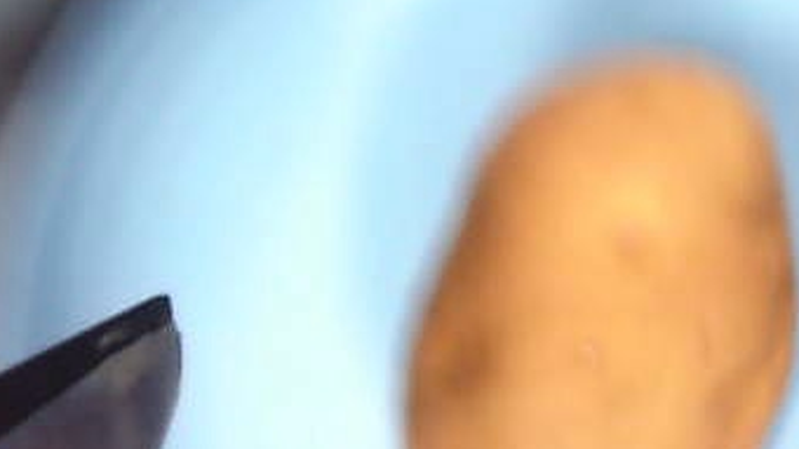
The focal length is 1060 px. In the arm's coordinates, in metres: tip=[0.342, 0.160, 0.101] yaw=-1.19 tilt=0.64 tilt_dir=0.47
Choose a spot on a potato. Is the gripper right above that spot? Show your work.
Potato: pixel (605, 337)
Where the gripper would land: (563, 339)
Offset right in the image ≈ 0.005 m
Offset up in the image ≈ 0.000 m
Image right, in the arm's axes = (cos(yaw), sin(yaw)) = (cos(-1.19), sin(-1.19)) = (0.372, -0.928)
Image up, in the arm's axes = (-sin(yaw), cos(yaw)) = (0.928, 0.372)
Move = offset right * image right + offset up * image up = 0.005 * (0.372, -0.928) + 0.000 * (0.928, 0.372) = (0.002, -0.005) m
New position = tip + move = (0.342, 0.160) + (0.002, -0.005) = (0.344, 0.155) m
Distance to move = sqrt(0.002^2 + (-0.005)^2) = 0.005 m
Lined up (within 0.02 m)? 0.005 < 0.02, so yes
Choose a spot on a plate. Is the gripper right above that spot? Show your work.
Plate: pixel (252, 149)
Where the gripper would land: (563, 339)
Offset right in the image ≈ -0.068 m
Offset up in the image ≈ 0.041 m
Image right, in the arm's axes = (cos(yaw), sin(yaw)) = (cos(-1.19), sin(-1.19)) = (0.372, -0.928)
Image up, in the arm's axes = (-sin(yaw), cos(yaw)) = (0.928, 0.372)
Move = offset right * image right + offset up * image up = -0.068 * (0.372, -0.928) + 0.041 * (0.928, 0.372) = (0.013, 0.078) m
New position = tip + move = (0.342, 0.160) + (0.013, 0.078) = (0.355, 0.238) m
Distance to move = sqrt(0.013^2 + 0.078^2) = 0.079 m
Lined up (within 0.02 m)? 0.079 >= 0.02, so no
